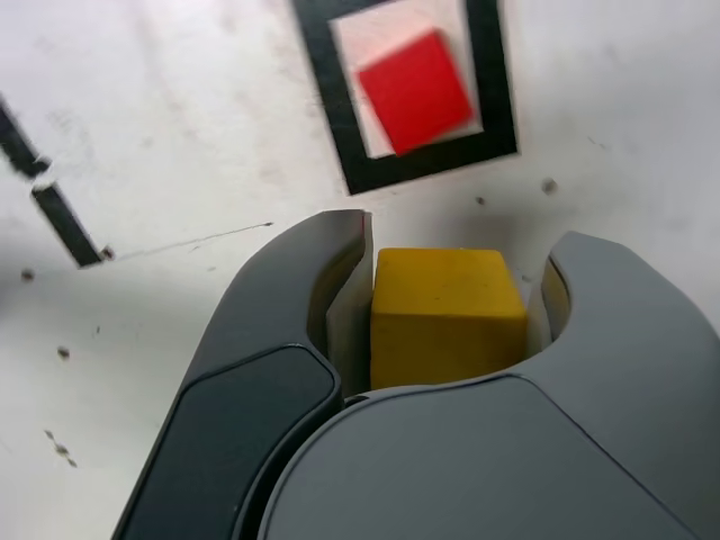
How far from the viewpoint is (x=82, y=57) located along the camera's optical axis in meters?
0.226

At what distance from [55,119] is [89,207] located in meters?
0.052

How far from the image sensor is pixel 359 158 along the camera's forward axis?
0.243 metres

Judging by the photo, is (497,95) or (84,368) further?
(84,368)

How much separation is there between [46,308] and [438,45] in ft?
1.012

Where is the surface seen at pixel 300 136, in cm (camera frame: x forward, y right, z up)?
(23.9, -3.0, 7.3)

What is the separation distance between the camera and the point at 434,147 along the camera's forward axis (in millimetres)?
238

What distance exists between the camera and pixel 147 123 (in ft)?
0.789

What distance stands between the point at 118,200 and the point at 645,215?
30.9 centimetres

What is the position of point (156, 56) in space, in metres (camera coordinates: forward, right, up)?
(0.224, -0.103, 0.110)

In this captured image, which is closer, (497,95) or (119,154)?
(497,95)

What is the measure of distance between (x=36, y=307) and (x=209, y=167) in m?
0.177

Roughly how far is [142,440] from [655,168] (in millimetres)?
418

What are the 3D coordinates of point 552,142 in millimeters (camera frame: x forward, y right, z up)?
(233, 105, 68)

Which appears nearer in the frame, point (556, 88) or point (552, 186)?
point (556, 88)

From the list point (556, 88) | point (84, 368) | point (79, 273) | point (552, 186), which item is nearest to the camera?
point (556, 88)

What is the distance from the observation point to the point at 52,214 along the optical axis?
0.272 m

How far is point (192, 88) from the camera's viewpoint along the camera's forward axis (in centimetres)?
23.0

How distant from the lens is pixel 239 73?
22.5 cm

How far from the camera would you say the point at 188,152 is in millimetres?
247

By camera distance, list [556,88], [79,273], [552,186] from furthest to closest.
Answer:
[79,273] → [552,186] → [556,88]

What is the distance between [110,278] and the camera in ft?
0.959

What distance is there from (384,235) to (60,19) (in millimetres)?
201
